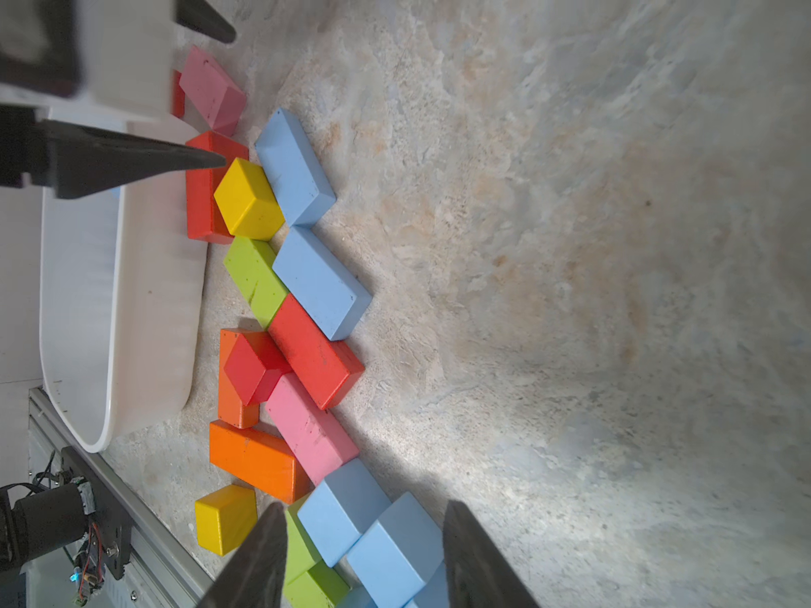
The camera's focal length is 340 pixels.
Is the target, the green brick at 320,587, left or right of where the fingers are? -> Left, as far as I can tell.
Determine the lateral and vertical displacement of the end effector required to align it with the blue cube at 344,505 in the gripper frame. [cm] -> It's 1.1 centimetres left and 5.9 centimetres down in the gripper's frame.
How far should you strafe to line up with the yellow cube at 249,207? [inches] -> 2.7 inches left, approximately.
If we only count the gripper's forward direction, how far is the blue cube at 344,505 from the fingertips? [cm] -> Roughly 4.8 centimetres.
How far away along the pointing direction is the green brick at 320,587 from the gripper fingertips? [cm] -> Roughly 4.0 centimetres.
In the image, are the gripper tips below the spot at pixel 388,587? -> No.
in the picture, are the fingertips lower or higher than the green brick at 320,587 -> The fingertips are higher in the picture.
